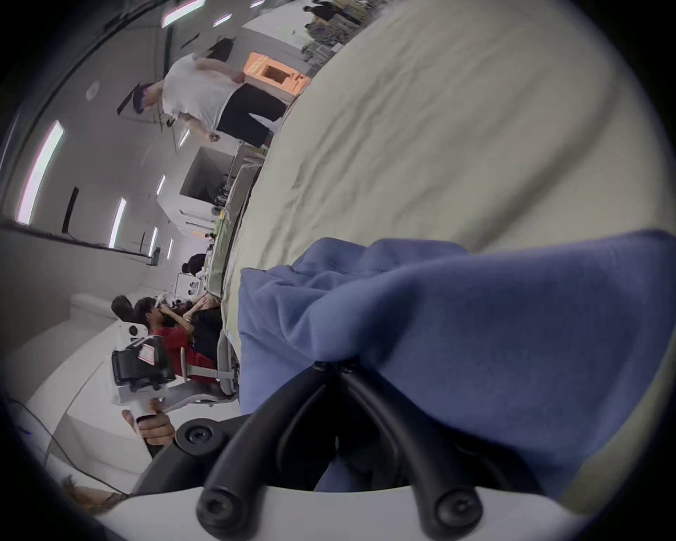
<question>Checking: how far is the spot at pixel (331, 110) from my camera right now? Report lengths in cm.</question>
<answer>It's about 25 centimeters away.</answer>
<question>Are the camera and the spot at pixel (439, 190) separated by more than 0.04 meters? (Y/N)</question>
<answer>Y</answer>
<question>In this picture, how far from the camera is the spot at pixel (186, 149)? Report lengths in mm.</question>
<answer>About 4604 millimeters from the camera.</answer>
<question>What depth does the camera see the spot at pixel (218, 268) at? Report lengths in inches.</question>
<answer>The camera is 55 inches from the spot at pixel (218, 268).</answer>
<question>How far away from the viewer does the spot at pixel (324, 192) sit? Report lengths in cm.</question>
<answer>Around 19 centimeters.</answer>
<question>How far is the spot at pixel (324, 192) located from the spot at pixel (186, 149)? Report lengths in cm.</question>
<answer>Around 777 centimeters.</answer>
